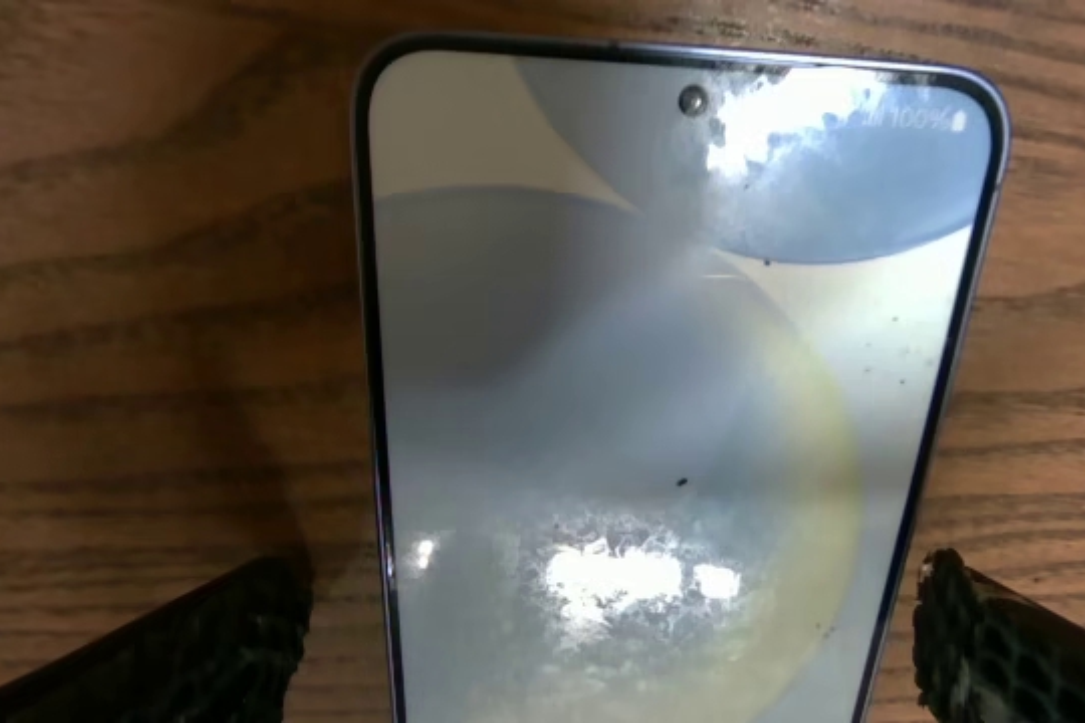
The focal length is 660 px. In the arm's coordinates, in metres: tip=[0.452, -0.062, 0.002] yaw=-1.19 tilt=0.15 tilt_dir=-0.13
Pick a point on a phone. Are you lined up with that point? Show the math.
Phone: pixel (658, 382)
Going straight down, the gripper lands at: (612, 593)
Error right in the image ≈ 0.006 m
Error up in the image ≈ 0.033 m
Image right, in the arm's axes = (cos(yaw), sin(yaw)) = (cos(-1.19), sin(-1.19)) = (0.372, -0.928)
Image up, in the arm's axes = (-sin(yaw), cos(yaw)) = (0.928, 0.372)
Move = error right × image right + error up × image up = 0.006 × (0.372, -0.928) + 0.033 × (0.928, 0.372) = (0.033, 0.007) m
Goal = tip + move = (0.452, -0.062) + (0.033, 0.007) = (0.485, -0.055) m
Length of the move = √(0.033² + 0.007²) = 0.034 m
Lined up (within 0.02 m)? 0.034 ≥ 0.02, so no
